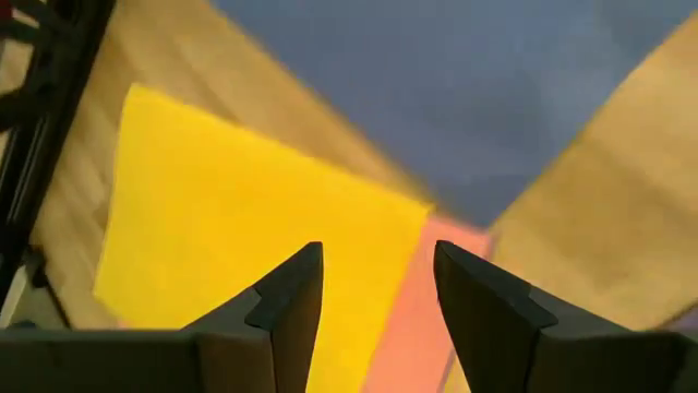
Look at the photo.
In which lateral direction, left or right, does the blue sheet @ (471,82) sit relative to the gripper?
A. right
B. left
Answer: A
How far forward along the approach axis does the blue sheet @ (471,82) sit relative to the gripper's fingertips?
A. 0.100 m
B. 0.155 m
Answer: A
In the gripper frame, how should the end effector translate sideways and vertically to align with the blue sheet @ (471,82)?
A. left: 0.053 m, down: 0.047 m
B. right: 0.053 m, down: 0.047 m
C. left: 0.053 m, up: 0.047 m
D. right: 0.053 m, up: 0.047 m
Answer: D
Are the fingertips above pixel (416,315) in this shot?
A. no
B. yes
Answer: B
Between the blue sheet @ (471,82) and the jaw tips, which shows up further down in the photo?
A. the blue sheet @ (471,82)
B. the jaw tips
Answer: B
